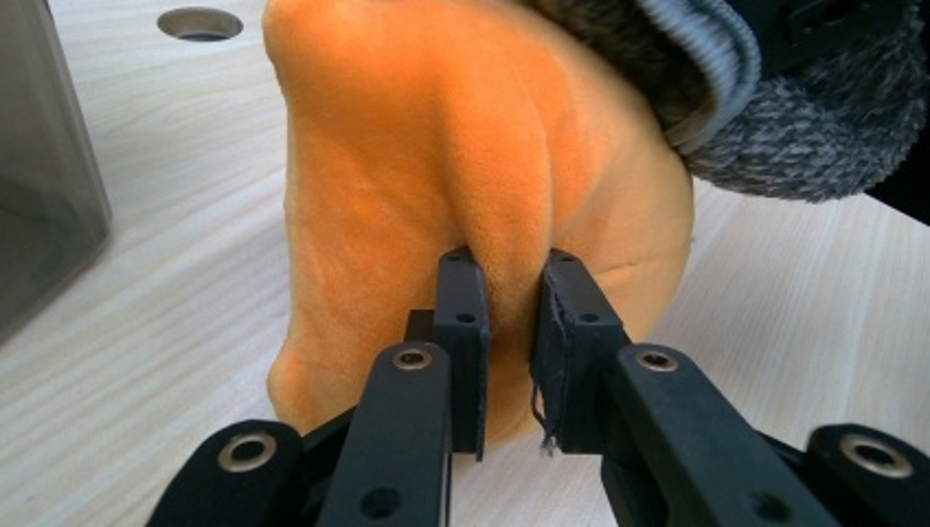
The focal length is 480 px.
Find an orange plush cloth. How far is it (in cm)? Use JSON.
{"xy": [477, 139], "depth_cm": 8.5}
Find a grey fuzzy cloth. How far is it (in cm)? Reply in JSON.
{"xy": [806, 135], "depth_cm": 12.0}
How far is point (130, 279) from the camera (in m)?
0.17
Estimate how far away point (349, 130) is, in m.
0.09
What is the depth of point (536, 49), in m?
0.11
